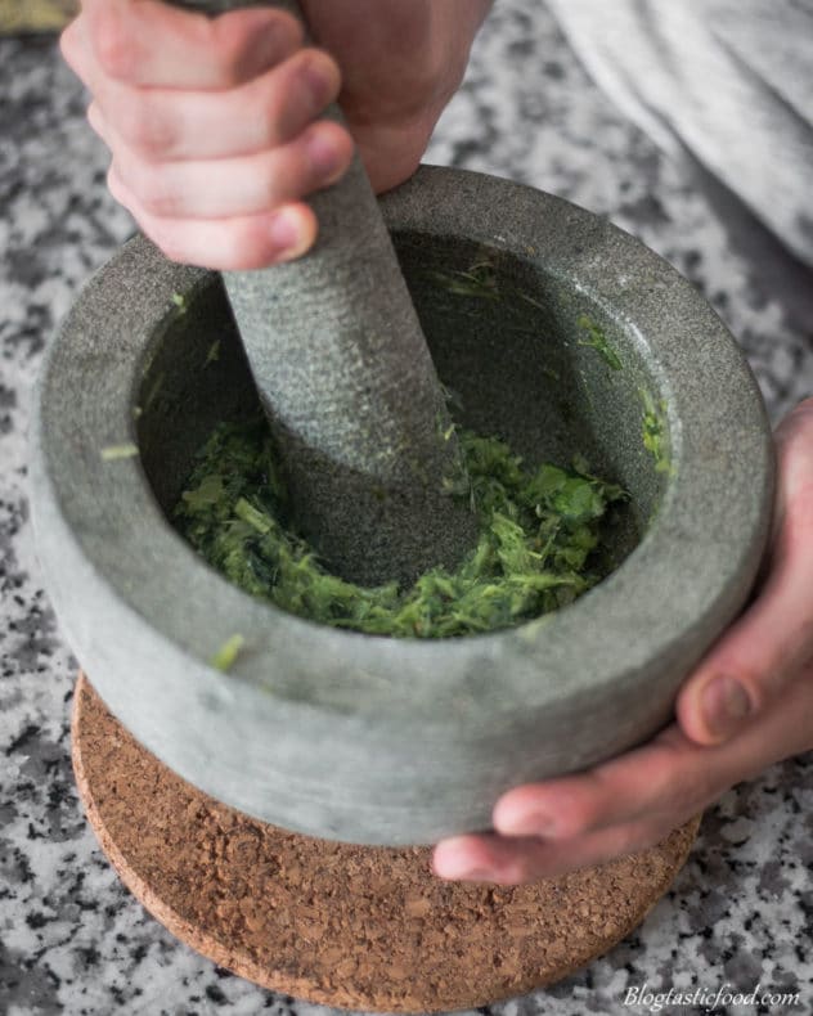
At what distance from the camera does point [452, 277] appear?
Answer:
The photo places point [452, 277] at a depth of 63.5 cm.
At what distance from the camera does the stone mortar appear?
Answer:
Seen from the camera, the stone mortar lies at a depth of 51.2 cm.
is point [279, 394] further away than 30 cm from cam
Answer yes or no.
Answer:
yes
Let me know the depth of point [227, 394].
Answer:
Point [227, 394] sits 64.3 cm from the camera.
Judging from the image, how far is point [452, 277] from the stone mortar at pixel [367, 688]?
Answer:
The actual distance between point [452, 277] and the stone mortar at pixel [367, 688] is close to 17.2 cm.
How far away does point [637, 589] sit from the point where this was shot?
Answer:
Point [637, 589] has a depth from the camera of 53.4 cm.
